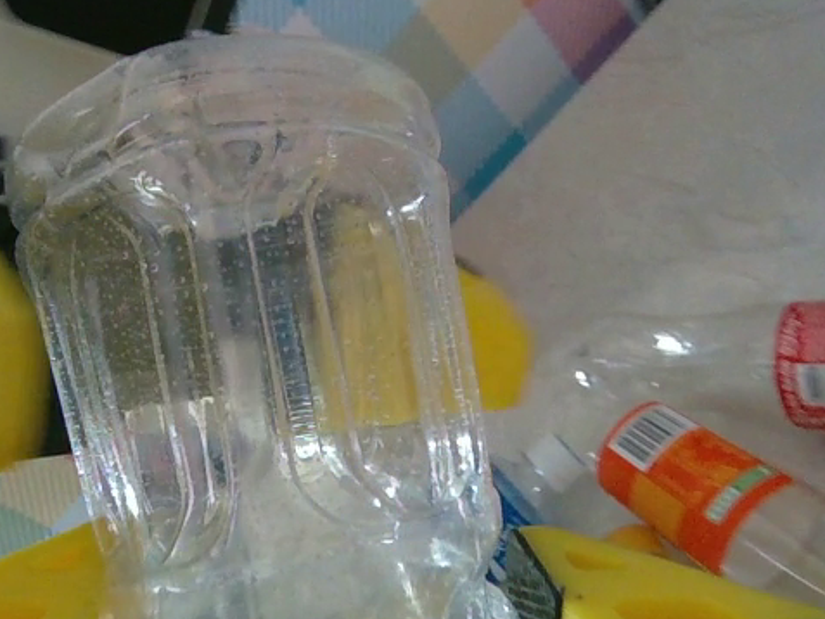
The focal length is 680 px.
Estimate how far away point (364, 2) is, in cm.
66.4
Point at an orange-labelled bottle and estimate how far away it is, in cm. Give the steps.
Position in the image: (692, 476)
Endpoints: (690, 555), (727, 440)
Size in the image = sqrt((727 - 690)^2 + (555 - 440)^2) = 121 px
Real size ≈ 5.6 cm
Depth = focal length * real size / size in the image = 680 * 5.6 / 121 = 31.5 cm
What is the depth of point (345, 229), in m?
0.078
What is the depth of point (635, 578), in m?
0.072
